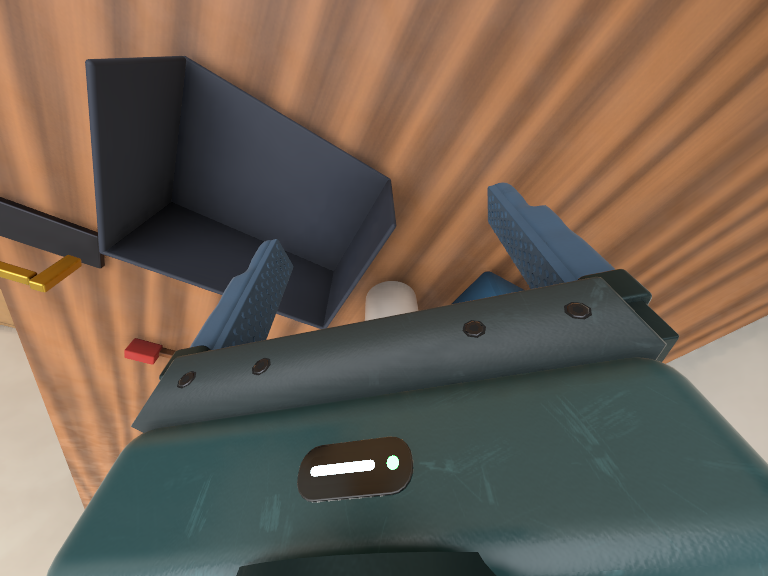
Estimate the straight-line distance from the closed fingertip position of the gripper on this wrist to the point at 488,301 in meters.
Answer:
0.10

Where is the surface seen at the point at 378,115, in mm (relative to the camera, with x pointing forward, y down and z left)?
(237, -147, 5)

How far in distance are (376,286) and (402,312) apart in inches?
2.31

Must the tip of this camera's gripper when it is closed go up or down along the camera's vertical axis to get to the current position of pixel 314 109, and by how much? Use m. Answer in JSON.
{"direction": "up", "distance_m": 0.119}

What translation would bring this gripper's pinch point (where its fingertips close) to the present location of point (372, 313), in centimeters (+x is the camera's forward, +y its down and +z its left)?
(17.2, 6.1, 1.2)

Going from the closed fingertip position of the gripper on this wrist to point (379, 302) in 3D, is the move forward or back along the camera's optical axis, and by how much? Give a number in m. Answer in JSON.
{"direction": "forward", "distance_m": 0.178}

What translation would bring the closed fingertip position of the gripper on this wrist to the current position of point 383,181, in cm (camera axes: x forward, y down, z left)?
(11.6, -7.0, -0.1)

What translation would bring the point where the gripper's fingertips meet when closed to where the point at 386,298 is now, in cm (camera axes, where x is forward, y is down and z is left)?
(17.9, 4.4, -0.4)

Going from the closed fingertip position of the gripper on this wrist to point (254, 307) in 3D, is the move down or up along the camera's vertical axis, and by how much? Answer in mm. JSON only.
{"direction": "down", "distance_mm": 39}

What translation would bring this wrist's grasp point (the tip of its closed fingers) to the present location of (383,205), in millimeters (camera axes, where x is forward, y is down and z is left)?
(90, -40, -1)

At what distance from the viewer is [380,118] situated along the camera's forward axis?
0.784 ft

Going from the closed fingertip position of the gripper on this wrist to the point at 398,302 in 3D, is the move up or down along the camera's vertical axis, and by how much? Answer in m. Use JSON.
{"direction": "down", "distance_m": 0.048}

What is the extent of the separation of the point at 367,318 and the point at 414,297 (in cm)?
6.7

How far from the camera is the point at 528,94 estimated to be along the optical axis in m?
0.23

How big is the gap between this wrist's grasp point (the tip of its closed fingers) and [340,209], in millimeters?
148

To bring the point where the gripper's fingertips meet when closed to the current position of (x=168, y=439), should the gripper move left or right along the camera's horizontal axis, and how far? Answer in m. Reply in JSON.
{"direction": "left", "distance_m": 0.043}

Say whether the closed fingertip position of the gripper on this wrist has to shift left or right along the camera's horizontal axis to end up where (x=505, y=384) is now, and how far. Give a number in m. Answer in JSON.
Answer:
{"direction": "right", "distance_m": 0.023}

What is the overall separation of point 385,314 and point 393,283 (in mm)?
53

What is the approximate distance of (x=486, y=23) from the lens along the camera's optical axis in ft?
0.66

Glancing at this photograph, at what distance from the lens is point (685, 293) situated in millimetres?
383
